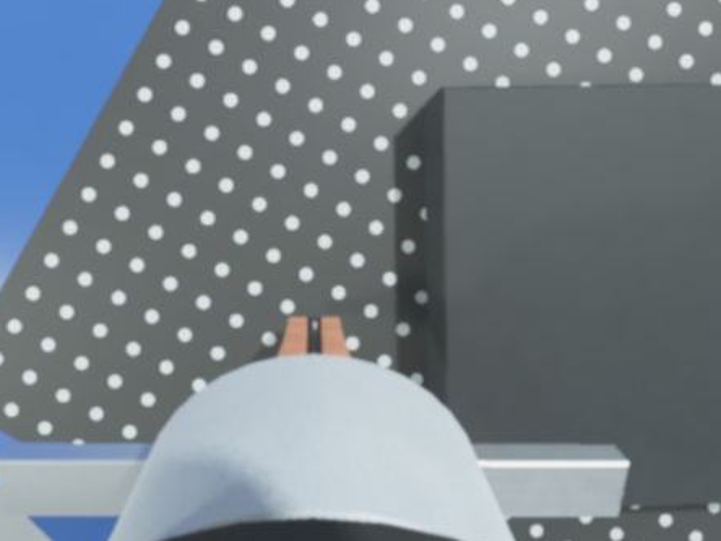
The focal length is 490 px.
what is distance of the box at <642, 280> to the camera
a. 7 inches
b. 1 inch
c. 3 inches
a
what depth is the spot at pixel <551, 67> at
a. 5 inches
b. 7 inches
b
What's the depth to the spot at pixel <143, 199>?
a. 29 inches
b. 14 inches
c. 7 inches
c
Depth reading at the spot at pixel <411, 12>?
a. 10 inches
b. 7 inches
b
